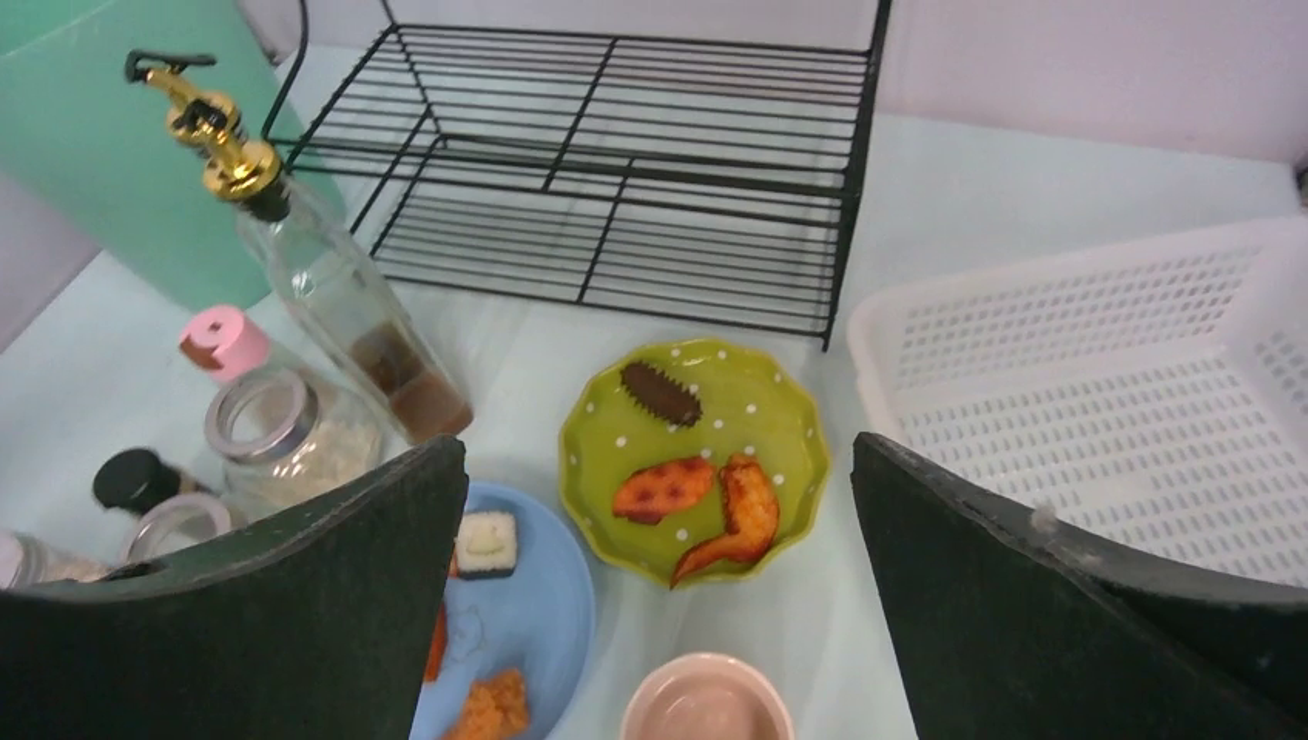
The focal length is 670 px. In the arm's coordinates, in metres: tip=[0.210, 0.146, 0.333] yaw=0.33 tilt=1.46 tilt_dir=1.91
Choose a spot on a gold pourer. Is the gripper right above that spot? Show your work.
Gold pourer: pixel (242, 168)
Where the gripper would land: (709, 650)
Gap right in the picture ≈ -0.202 m
Gap up in the picture ≈ 0.182 m
Picture right, in the arm's axes = (cos(yaw), sin(yaw)) = (cos(0.33), sin(0.33)) = (0.946, 0.324)
Picture up, in the arm's axes = (-sin(yaw), cos(yaw)) = (-0.324, 0.946)
Move = gap right × picture right + gap up × picture up = -0.202 × (0.946, 0.324) + 0.182 × (-0.324, 0.946) = (-0.250, 0.107) m
New position = tip + move = (0.210, 0.146) + (-0.250, 0.107) = (-0.040, 0.253) m
Distance to move = √((-0.250)² + 0.107²) = 0.272 m
Lined up (within 0.02 m)? 0.272 ≥ 0.02, so no
